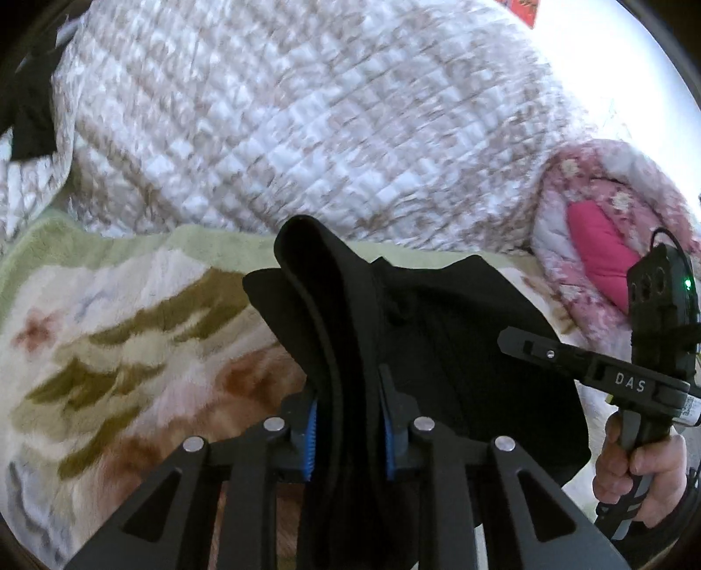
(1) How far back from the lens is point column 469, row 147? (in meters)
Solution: Around 0.327 m.
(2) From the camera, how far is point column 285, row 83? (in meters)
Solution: Around 0.252 m.
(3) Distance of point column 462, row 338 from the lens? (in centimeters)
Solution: Around 17.4 cm.
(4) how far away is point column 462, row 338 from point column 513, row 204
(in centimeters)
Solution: Around 40.2 cm.
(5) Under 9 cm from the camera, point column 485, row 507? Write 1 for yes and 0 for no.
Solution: 1
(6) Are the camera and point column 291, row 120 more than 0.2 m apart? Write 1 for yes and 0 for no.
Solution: 1
